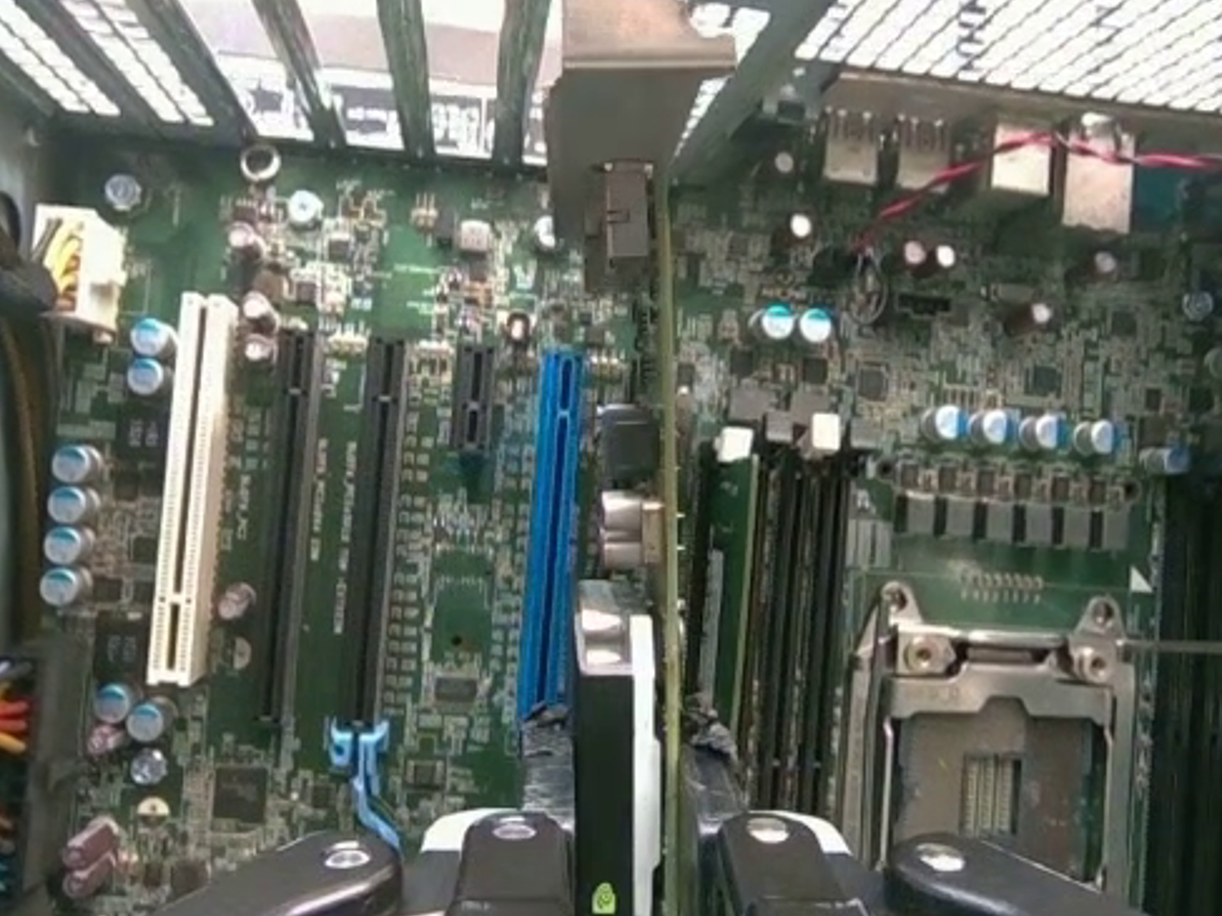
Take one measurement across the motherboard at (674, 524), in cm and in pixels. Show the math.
Real size ≈ 27.1 cm
Opposite edges: (47, 538), (1161, 514)
Size in pixels = √((1161 − 47)² + (538 − 514)²) = 1114 px
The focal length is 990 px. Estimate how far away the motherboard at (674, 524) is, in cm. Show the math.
Distance from the camera = focal length × real size ÷ size in pixels = 990 × 27.1 ÷ 1114 = 24.1 cm
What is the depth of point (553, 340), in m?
0.24
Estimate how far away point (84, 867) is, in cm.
21.6
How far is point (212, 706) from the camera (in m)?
0.23
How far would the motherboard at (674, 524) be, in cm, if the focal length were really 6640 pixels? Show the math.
Distance from the camera = focal length × real size ÷ size in pixels = 6640 × 27.1 ÷ 1114 = 161.5 cm
